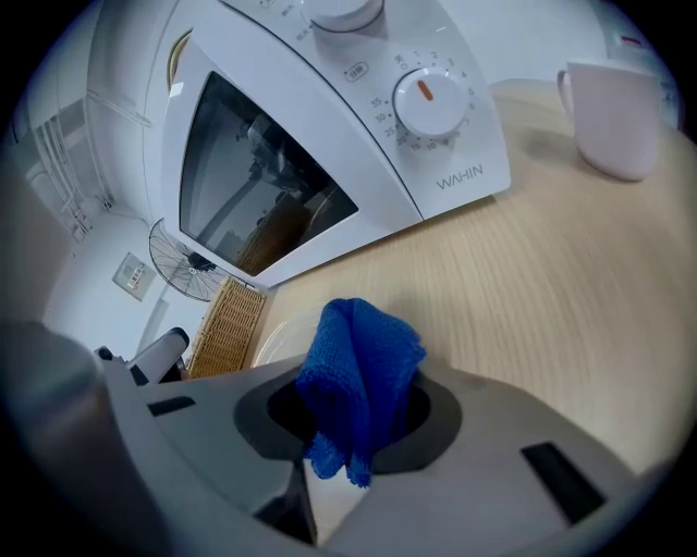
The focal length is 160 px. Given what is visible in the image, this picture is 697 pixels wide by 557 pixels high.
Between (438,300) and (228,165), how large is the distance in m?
0.216

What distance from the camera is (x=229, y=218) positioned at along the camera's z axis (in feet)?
0.580

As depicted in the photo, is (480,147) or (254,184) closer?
(480,147)

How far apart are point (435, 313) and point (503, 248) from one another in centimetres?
7.3

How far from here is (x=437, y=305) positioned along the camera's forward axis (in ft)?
0.370

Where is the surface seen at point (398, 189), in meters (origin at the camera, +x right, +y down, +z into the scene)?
(0.037, -0.065, 0.117)

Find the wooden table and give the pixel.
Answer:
(545,284)

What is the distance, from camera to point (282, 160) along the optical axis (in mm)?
113

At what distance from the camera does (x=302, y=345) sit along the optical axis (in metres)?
0.184

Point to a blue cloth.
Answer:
(361, 374)

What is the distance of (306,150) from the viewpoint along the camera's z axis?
104mm

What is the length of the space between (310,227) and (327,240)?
2.3cm

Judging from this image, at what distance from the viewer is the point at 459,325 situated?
3.77 inches

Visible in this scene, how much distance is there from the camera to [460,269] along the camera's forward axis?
11.4 cm

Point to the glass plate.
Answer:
(277, 339)

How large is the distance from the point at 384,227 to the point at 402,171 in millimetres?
58

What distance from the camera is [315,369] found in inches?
2.58

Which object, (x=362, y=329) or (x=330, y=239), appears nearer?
(x=362, y=329)

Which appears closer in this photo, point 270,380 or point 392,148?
point 270,380

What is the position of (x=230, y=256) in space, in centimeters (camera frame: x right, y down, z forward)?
(-21.0, -3.1, 25.2)
